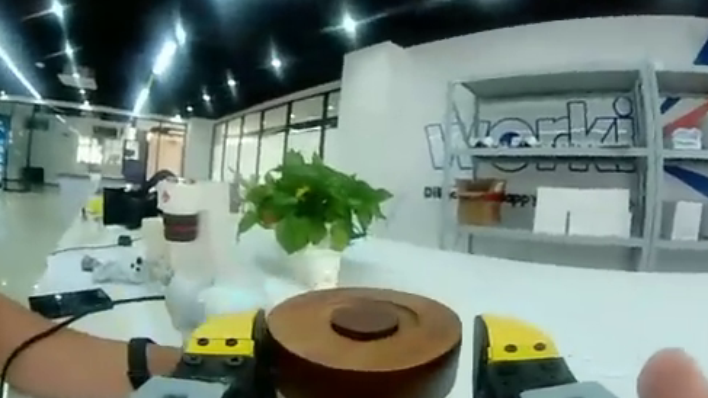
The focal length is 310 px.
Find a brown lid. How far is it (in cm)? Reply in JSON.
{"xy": [364, 355], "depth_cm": 7.9}
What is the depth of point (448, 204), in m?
2.424
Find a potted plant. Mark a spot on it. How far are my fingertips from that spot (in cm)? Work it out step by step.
Where the fingertips would meet: at (407, 293), depth ≈ 12.8 cm
Potted plant: at (316, 206), depth ≈ 69.7 cm
Ahead = object depth − fingertip depth = 69.7 − 12.8 = 56.9 cm
Right of the fingertips ≈ -16.2 cm
Down from the fingertips ≈ 3.4 cm
Distance = √(ahead² + right² + down²) = √(56.9² + (-16.2)² + 3.4²) = 59.3 cm
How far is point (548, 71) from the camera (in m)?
1.806
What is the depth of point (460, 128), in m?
2.649
